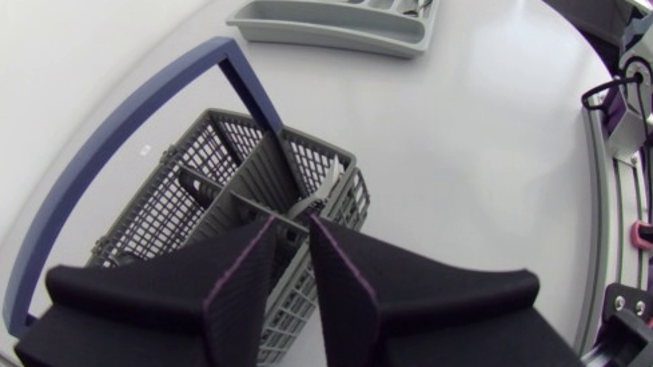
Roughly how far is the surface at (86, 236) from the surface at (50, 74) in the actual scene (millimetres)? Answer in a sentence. I'd say 366 mm.
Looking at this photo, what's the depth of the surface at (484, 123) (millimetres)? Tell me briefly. Depth: 343 mm.
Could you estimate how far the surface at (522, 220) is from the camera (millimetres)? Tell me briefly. Somewhere near 274 mm.
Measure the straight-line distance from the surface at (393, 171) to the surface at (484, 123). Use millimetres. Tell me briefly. Roughly 142 mm.
